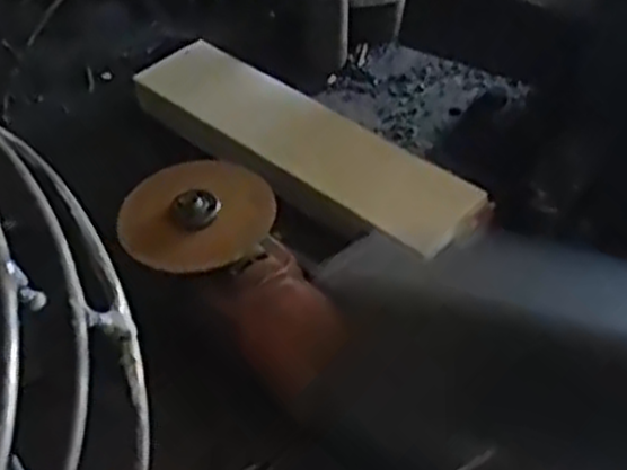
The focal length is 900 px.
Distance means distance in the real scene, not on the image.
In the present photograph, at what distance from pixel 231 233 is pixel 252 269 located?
2.5 centimetres

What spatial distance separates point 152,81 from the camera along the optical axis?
74.0cm

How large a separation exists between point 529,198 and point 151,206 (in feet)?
0.84

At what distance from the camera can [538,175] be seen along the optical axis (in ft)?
2.06

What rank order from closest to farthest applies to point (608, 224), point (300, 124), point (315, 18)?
point (608, 224) → point (300, 124) → point (315, 18)

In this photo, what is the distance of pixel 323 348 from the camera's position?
527mm

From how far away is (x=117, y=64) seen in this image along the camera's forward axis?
2.662 feet

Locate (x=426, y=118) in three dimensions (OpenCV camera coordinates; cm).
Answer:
(9.7, -10.0, 77.4)

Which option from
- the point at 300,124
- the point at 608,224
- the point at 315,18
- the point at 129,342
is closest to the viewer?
the point at 129,342

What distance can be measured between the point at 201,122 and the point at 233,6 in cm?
24.3

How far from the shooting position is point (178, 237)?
0.54 meters

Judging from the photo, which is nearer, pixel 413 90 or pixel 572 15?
pixel 572 15

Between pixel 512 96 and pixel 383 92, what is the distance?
0.378ft

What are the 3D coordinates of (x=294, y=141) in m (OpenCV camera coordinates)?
(-0.014, -0.070, 0.673)

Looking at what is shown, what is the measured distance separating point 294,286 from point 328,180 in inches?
4.76

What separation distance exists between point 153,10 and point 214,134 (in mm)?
261

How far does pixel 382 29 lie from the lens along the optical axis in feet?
2.66

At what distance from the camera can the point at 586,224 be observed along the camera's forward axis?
620 mm

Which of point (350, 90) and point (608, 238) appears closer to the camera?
point (608, 238)

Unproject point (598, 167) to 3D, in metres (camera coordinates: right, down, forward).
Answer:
(0.199, -0.047, 0.624)

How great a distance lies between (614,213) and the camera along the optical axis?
622mm

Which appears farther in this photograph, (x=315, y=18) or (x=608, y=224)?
(x=315, y=18)

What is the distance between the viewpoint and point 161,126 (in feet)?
2.48
